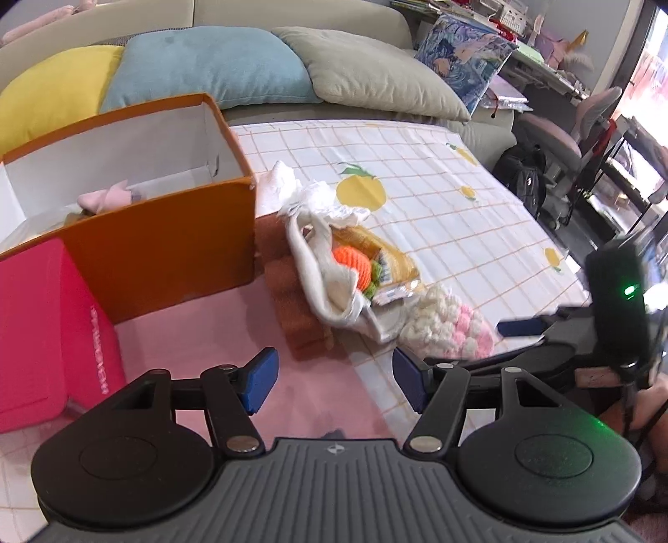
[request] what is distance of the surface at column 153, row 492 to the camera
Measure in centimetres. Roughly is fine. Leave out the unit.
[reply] 4
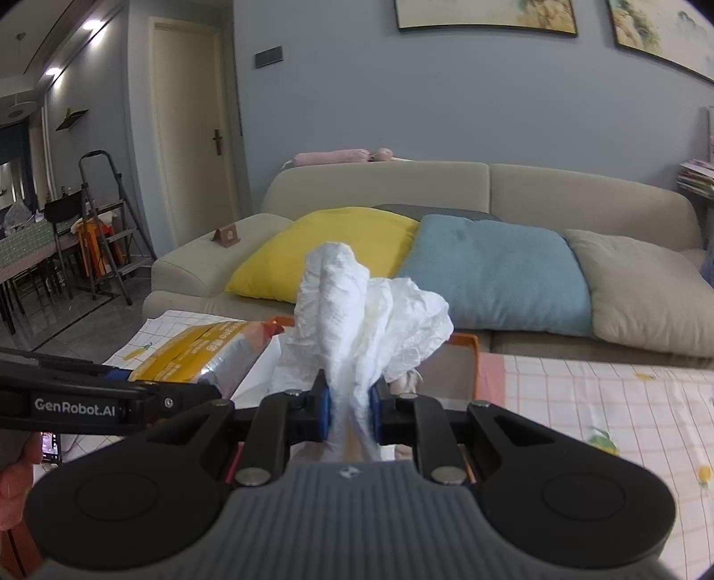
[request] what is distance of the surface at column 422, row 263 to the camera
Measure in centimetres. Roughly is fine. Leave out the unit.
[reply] 67
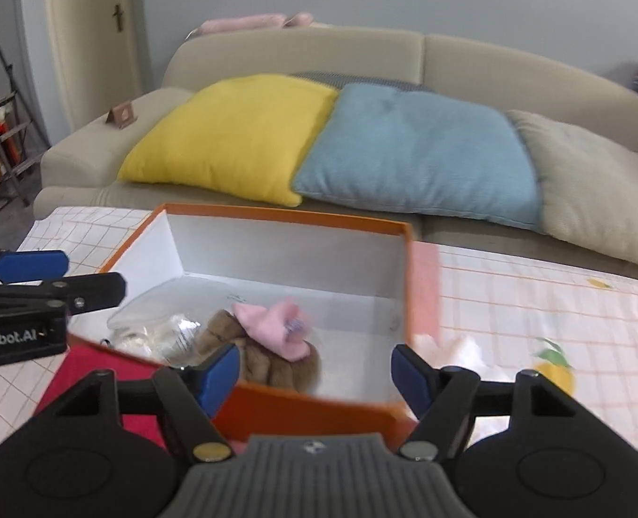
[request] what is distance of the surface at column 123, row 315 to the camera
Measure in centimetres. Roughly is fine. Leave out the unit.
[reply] 33
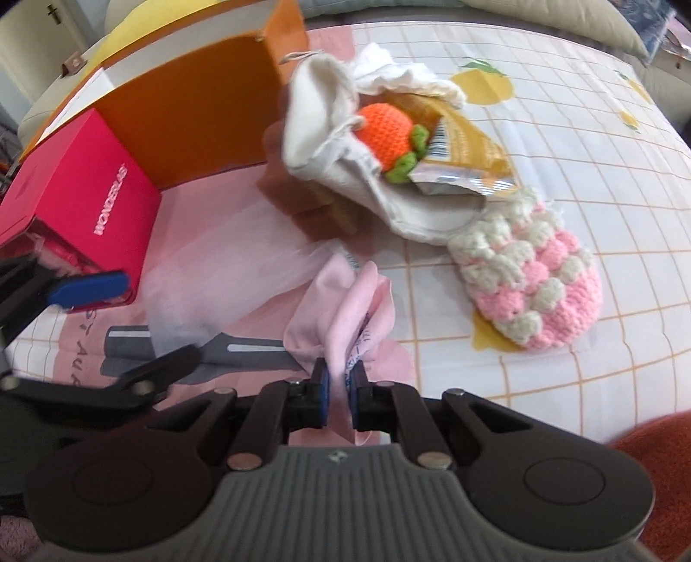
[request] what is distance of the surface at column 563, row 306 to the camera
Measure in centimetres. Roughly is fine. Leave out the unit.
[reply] 14
